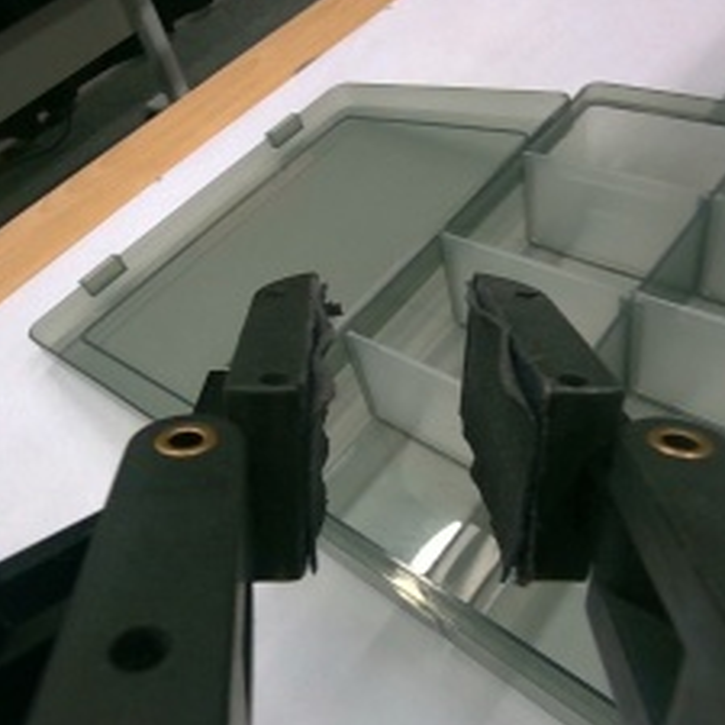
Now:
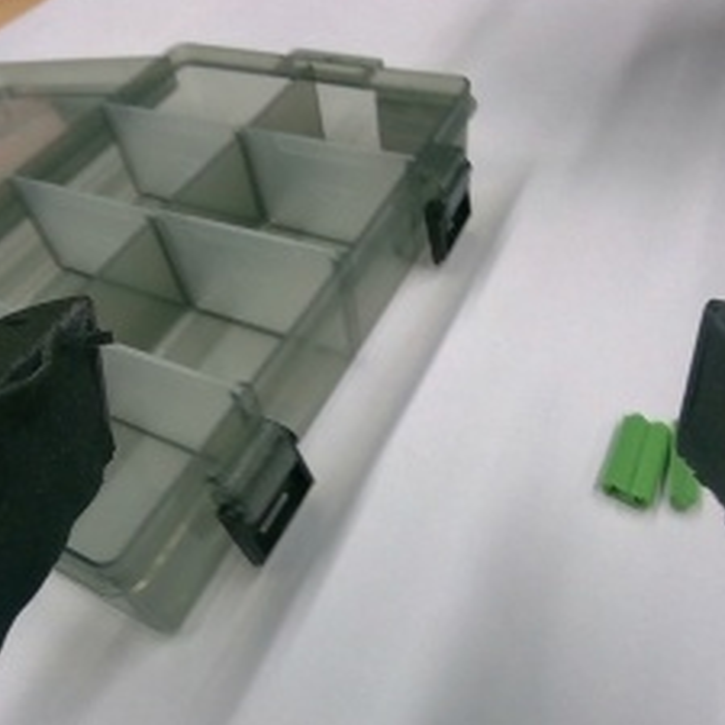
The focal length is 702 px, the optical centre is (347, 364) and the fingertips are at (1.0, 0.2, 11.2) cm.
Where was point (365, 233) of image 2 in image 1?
out of view
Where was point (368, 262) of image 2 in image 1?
out of view
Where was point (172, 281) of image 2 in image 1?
[620, 367]
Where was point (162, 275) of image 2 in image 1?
[614, 360]
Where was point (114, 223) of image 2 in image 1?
[579, 302]
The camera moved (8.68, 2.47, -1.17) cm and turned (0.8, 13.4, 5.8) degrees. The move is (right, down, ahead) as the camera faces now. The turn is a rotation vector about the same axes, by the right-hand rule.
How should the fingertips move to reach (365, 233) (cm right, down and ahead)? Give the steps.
In image 1: out of view, so can't triangulate
Depth by eye ≈ 19.3 cm
Right of the camera = (x − centre x) × depth / focal length = (365 − 347) × 19.3 / 702 = 0.5 cm
Down from the camera = (y − centre y) × depth / focal length = (233 − 364) × 19.3 / 702 = -3.6 cm
Offset = (right, down, depth) − fingertips = (0.5, -3.6, 19.3) − (1.0, 0.2, 11.2) = (-0.5, -3.8, 8.1) cm
Between the fingers? no
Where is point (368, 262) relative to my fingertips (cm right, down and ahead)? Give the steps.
In image 1: out of view, so can't triangulate
Depth by eye ≈ 20.1 cm
Right of the camera = (x − centre x) × depth / focal length = (368 − 347) × 20.1 / 702 = 0.6 cm
Down from the camera = (y − centre y) × depth / focal length = (262 − 364) × 20.1 / 702 = -2.9 cm
Offset = (right, down, depth) − fingertips = (0.6, -2.9, 20.1) − (1.0, 0.2, 11.2) = (-0.4, -3.1, 8.9) cm
Between the fingers? no
